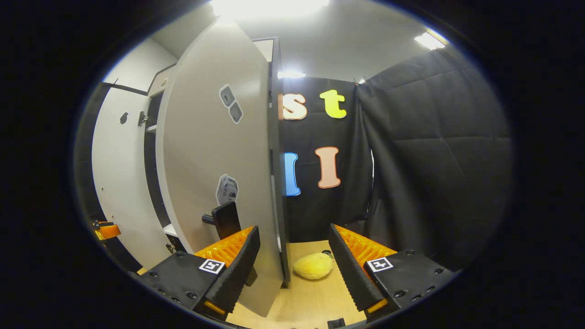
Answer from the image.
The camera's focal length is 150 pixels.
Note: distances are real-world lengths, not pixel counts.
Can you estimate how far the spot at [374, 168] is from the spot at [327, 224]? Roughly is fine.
56 cm
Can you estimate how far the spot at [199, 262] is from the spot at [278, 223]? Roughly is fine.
28 cm
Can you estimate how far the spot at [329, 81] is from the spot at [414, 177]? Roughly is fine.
100 cm
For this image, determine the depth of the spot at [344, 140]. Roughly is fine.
97 cm
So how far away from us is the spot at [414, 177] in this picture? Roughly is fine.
54 cm
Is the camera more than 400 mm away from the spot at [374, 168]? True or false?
True
